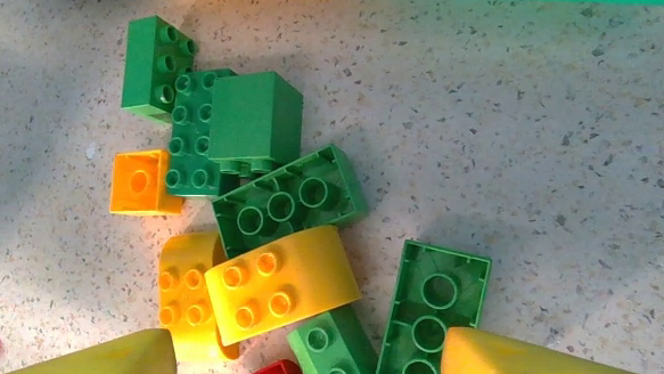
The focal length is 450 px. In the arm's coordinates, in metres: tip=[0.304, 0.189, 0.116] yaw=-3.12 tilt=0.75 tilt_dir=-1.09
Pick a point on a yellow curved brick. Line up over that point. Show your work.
Yellow curved brick: at (293, 278)
Where the gripper would land: (390, 317)
Error right in the picture ≈ -0.034 m
Error up in the picture ≈ 0.015 m
Picture right, in the arm's axes = (cos(yaw), sin(yaw)) = (cos(-3.12), sin(-3.12)) = (-1.000, -0.022)
Picture up, in the arm's axes = (-sin(yaw), cos(yaw)) = (0.022, -1.000)
Move = error right × picture right + error up × picture up = -0.034 × (-1.000, -0.022) + 0.015 × (0.022, -1.000) = (0.034, -0.014) m
Target = tip + move = (0.304, 0.189) + (0.034, -0.014) = (0.338, 0.175) m
Distance to move = √(0.034² + (-0.014)²) = 0.037 m
Lined up already (within 0.02 m)? 0.037 ≥ 0.02, so no
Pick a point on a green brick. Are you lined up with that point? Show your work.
Green brick: at (330, 346)
Where the gripper would land: (390, 317)
Error right in the picture ≈ -0.022 m
Error up in the picture ≈ -0.011 m
Picture right, in the arm's axes = (cos(yaw), sin(yaw)) = (cos(-3.12), sin(-3.12)) = (-1.000, -0.022)
Picture up, in the arm's axes = (-sin(yaw), cos(yaw)) = (0.022, -1.000)
Move = error right × picture right + error up × picture up = -0.022 × (-1.000, -0.022) + (-0.011) × (0.022, -1.000) = (0.022, 0.011) m
Target = tip + move = (0.304, 0.189) + (0.022, 0.011) = (0.326, 0.200) m
Distance to move = √(0.022² + 0.011²) = 0.025 m
Lined up (within 0.02 m)? 0.025 ≥ 0.02, so no
